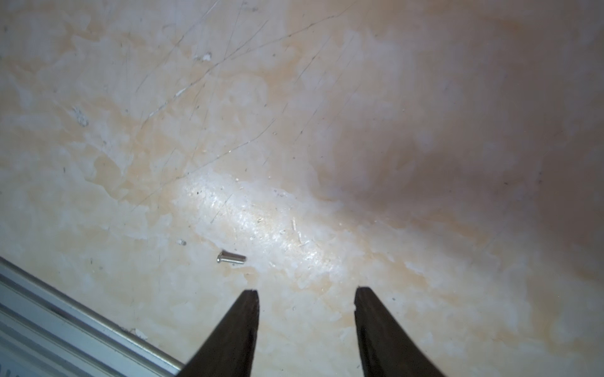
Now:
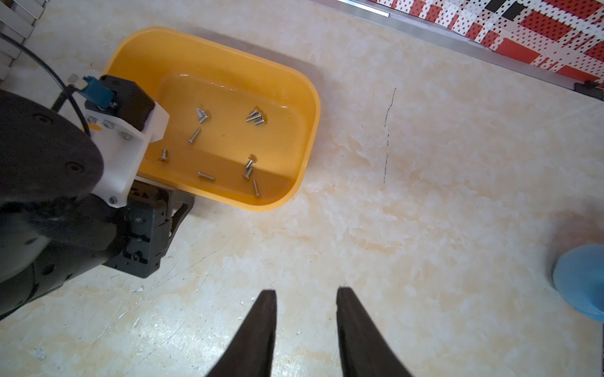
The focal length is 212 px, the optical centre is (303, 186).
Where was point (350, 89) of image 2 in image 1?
out of view
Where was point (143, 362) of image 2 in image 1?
[209, 165]
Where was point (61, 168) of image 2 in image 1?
moved
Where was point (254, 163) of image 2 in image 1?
out of view
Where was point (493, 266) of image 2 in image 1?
out of view
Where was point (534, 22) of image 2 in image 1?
out of view
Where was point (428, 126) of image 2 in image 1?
out of view
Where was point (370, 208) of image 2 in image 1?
out of view
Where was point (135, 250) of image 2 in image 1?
moved
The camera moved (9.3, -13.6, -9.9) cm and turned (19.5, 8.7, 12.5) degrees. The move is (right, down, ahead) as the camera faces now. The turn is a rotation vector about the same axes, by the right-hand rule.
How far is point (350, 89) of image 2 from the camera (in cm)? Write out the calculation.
Same point in image 1: out of view, so can't triangulate
Estimated depth ≈ 33.0 cm
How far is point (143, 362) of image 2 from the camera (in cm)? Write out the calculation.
Same point in image 1: (209, 165)
Lens distortion: small, but non-square pixels can throw off triangulation
Estimated depth ≈ 25.1 cm
